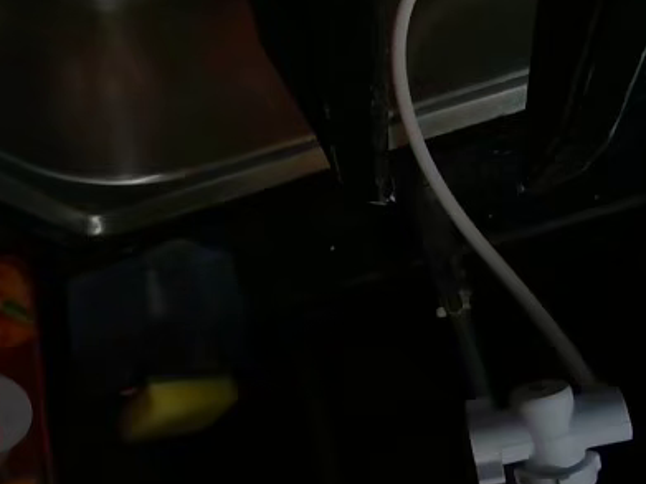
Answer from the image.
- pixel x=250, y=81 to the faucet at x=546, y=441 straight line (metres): 0.349
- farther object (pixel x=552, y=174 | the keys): not found
